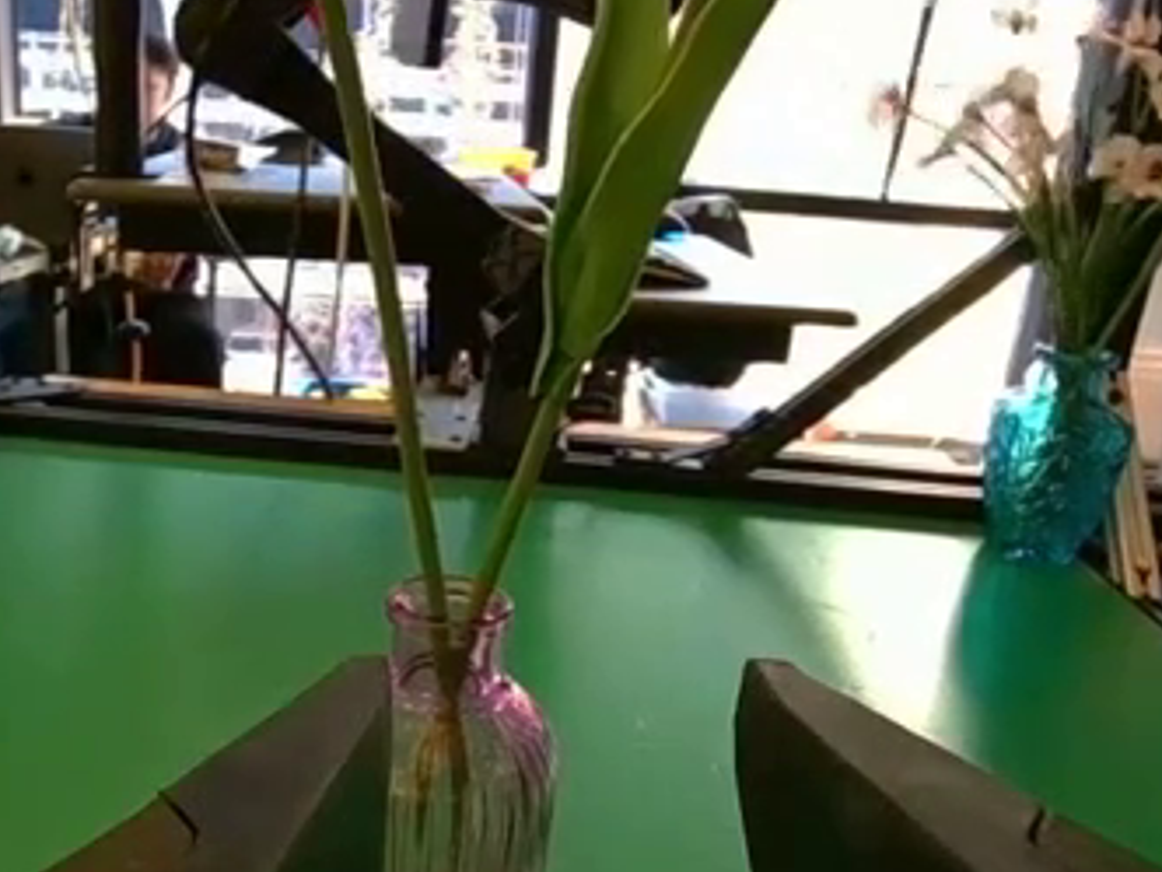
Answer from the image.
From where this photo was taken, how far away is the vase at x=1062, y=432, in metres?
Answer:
0.680 m
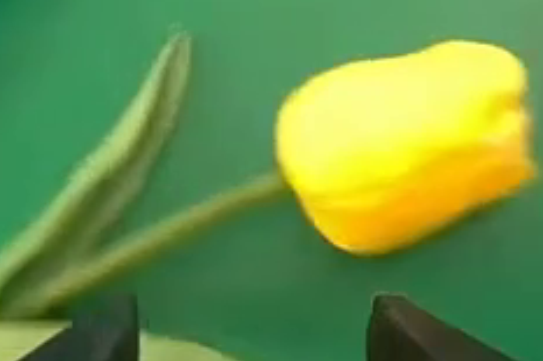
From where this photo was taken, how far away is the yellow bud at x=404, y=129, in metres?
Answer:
0.140 m
